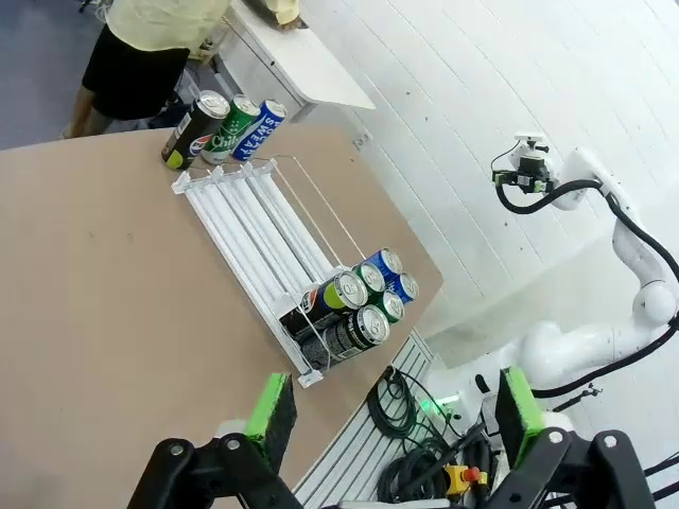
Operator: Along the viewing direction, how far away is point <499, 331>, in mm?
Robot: 2021 millimeters.
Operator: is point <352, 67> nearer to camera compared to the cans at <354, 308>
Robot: Nope.
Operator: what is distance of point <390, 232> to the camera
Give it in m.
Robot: 1.034 meters.
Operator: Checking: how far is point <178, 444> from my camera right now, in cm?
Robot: 9.3 centimeters.
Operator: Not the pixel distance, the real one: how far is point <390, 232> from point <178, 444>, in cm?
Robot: 96.7 centimeters.
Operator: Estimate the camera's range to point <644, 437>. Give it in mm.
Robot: 1652 millimeters.
